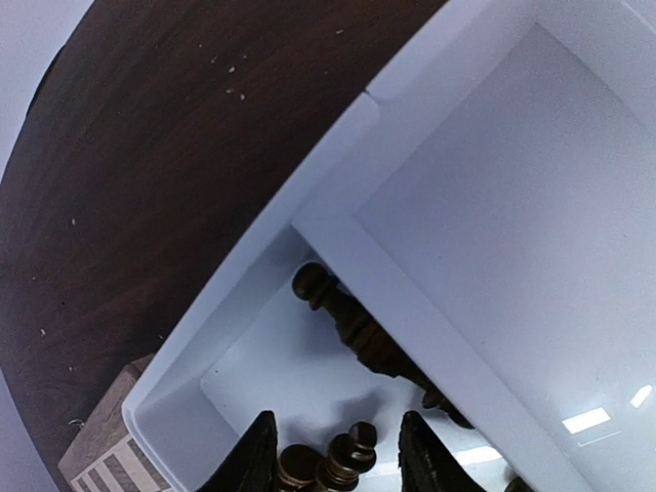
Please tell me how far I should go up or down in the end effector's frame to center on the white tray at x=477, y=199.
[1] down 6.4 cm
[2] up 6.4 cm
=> 2
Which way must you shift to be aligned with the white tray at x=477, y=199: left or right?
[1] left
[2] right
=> 2
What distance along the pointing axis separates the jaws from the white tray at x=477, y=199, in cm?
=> 1.9 cm
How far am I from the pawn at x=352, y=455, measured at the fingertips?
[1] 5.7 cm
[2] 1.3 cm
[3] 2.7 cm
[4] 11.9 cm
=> 2
